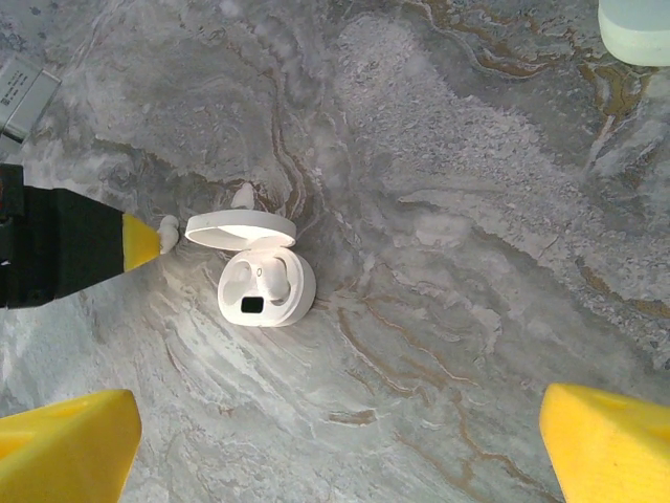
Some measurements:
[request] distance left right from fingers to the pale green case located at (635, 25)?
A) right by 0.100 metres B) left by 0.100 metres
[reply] A
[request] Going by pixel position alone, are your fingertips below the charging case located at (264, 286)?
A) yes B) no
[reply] A
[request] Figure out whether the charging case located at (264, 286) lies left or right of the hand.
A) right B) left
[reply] B
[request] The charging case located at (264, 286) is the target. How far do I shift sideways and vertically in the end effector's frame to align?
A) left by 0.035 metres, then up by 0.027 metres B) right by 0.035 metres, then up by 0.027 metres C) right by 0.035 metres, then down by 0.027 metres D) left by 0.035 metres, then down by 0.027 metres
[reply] D
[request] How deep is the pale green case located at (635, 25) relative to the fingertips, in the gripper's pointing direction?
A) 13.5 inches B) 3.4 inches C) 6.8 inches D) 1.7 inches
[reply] B
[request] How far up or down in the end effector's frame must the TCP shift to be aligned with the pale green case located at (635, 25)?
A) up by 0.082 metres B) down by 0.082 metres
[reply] A
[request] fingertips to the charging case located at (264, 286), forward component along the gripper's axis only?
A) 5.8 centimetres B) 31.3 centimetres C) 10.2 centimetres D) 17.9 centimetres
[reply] C
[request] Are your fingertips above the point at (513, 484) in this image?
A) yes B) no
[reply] A
